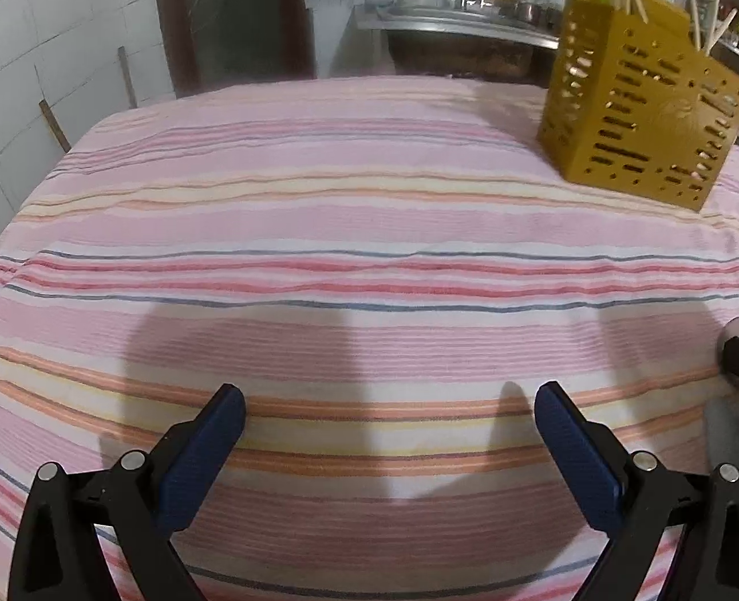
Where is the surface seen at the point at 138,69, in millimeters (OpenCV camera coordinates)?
(-1065, -1016, 1079)

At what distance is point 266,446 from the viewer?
0.108 m

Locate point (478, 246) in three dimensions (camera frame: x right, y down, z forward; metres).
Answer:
(0.052, -0.026, 0.163)

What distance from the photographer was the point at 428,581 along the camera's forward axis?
8.0 cm

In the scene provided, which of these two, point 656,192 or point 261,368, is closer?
point 261,368

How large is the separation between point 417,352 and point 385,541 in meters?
0.069

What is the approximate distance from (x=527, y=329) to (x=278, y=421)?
10.3cm

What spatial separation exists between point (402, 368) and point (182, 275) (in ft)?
0.361

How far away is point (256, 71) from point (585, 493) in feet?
5.347

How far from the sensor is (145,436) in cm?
10.5

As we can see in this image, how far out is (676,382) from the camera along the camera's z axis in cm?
11.4

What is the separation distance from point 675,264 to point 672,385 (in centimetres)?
8.8

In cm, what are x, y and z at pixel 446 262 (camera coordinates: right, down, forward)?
(3.5, -1.7, 15.6)

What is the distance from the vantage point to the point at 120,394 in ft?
0.374

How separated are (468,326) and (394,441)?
0.179ft

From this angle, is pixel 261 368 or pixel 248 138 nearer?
pixel 261 368

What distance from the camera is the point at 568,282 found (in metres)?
0.150

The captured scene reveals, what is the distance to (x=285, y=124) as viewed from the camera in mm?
243

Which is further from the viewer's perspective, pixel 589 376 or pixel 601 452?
pixel 589 376

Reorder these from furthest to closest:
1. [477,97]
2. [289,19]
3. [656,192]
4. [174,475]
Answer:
[289,19] > [477,97] > [656,192] > [174,475]

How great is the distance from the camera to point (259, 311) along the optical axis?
14.0 centimetres

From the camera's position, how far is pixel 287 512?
9.5cm

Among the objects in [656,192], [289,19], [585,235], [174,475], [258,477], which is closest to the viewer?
[174,475]
